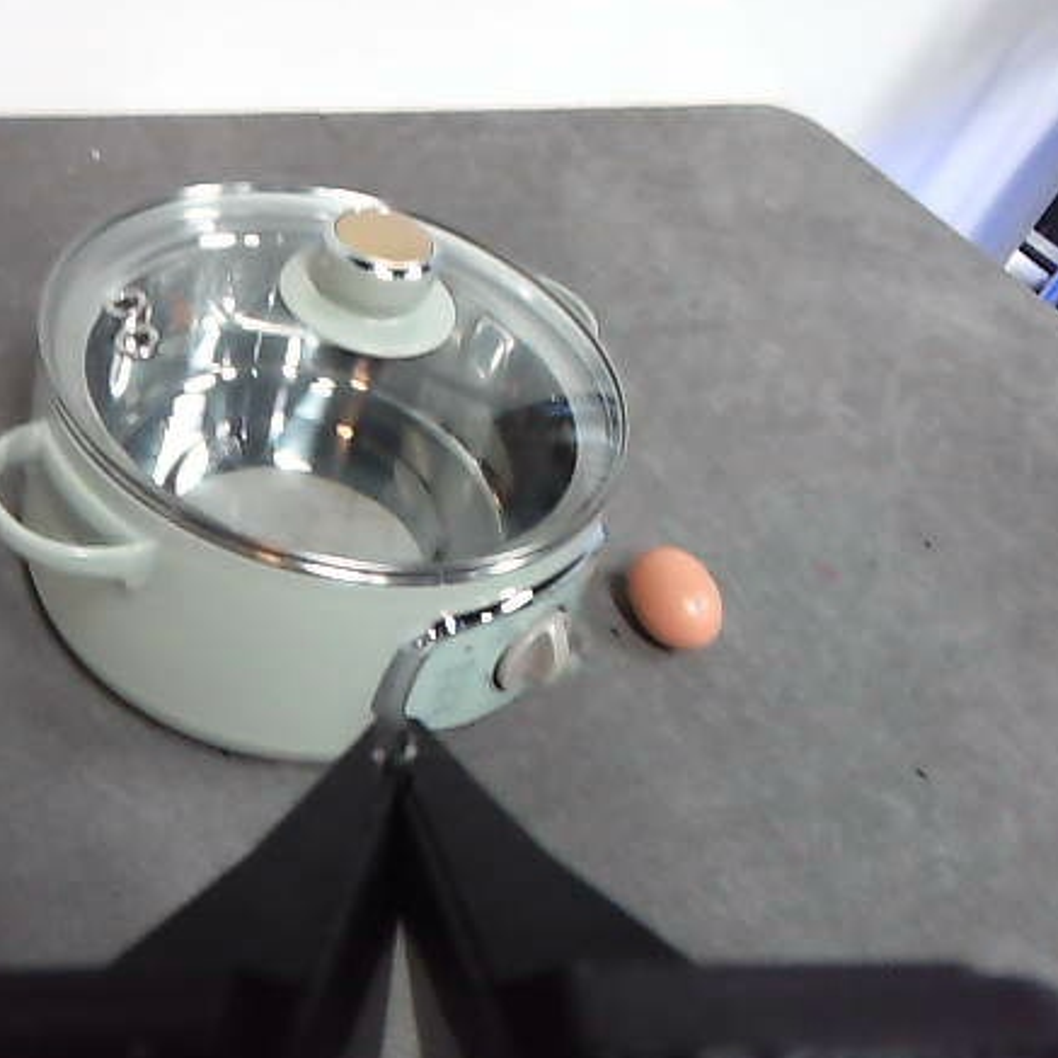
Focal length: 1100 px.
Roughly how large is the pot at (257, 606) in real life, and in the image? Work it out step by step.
Actual size ≈ 21.7 cm
Edge pixels: (38, 375), (584, 581)
Apparent size = √((584 - 38)² + (581 - 375)²) = 584 px
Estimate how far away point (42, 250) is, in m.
0.667
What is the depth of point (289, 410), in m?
0.553
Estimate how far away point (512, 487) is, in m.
0.526
